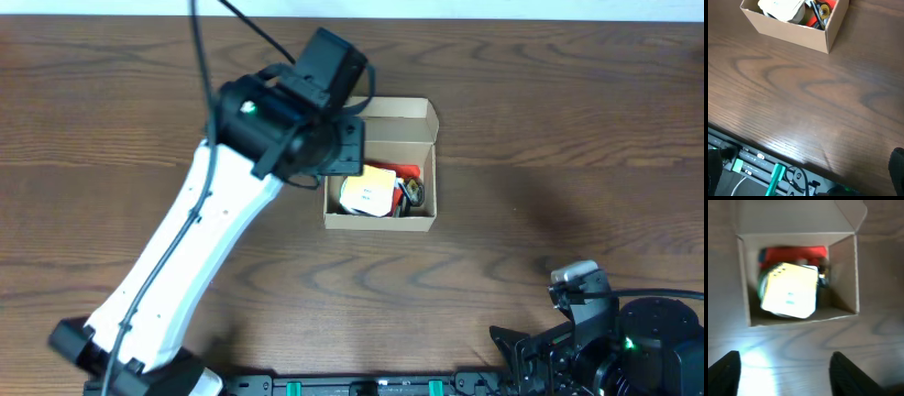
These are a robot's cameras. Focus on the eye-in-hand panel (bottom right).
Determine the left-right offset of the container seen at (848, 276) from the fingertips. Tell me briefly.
0.116 metres to the right, more or less.
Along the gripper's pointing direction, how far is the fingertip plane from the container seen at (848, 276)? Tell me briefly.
Approx. 0.233 metres.
